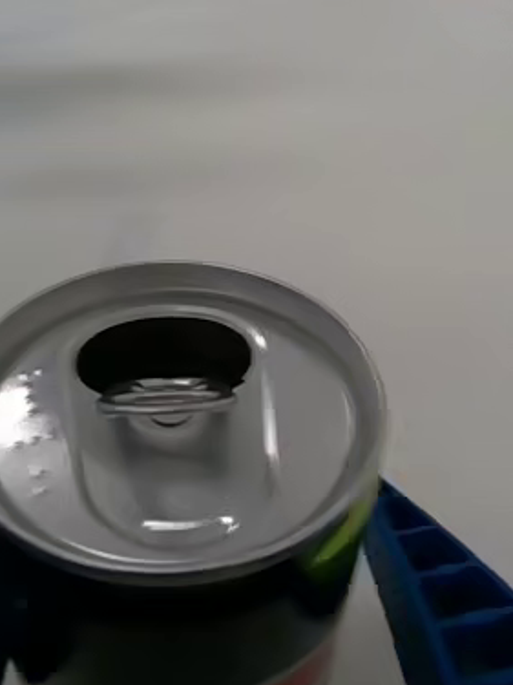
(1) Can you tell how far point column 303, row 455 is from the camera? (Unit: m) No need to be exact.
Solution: Close to 0.08 meters.
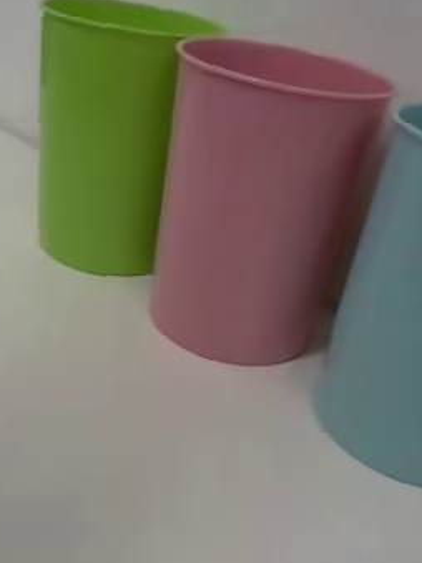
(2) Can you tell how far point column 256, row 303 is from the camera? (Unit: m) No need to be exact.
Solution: Close to 0.51 meters.
